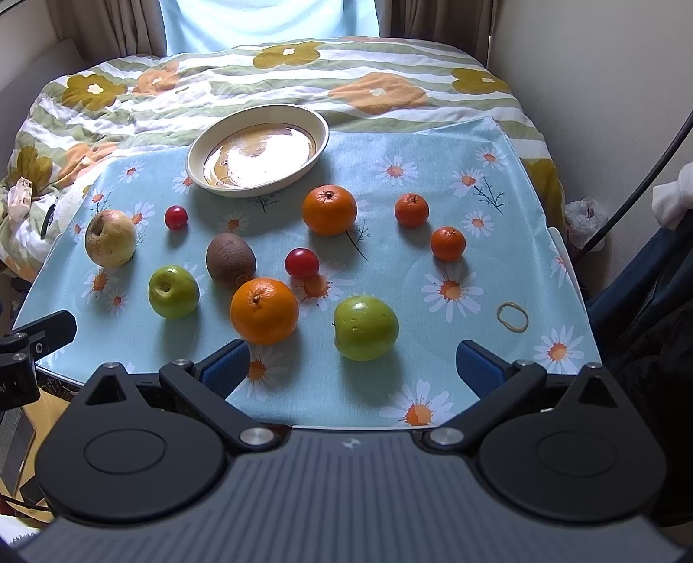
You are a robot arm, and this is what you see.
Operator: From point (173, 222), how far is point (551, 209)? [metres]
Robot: ~0.741 metres
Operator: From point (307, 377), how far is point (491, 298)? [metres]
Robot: ~0.195 metres
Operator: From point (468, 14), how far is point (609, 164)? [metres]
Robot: ~0.999 metres
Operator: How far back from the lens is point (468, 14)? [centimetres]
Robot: I'd say 106.5 centimetres.
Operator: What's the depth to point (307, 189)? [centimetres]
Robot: I'd say 38.8 centimetres.
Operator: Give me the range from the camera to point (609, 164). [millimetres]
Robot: 629 millimetres.
